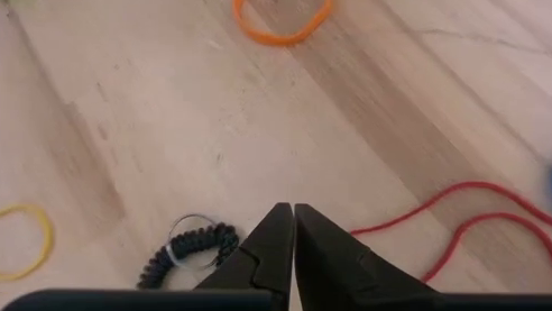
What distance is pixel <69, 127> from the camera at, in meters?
0.188 m from the camera.
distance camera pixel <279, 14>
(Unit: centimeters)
Its depth is about 18.8 cm.
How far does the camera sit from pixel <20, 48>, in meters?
Roughly 0.206 m from the viewpoint.
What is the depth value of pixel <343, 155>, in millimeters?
Maybe 165 mm.
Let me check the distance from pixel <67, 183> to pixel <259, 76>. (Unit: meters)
Approximately 0.111 m.
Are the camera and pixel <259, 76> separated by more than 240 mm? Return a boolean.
false
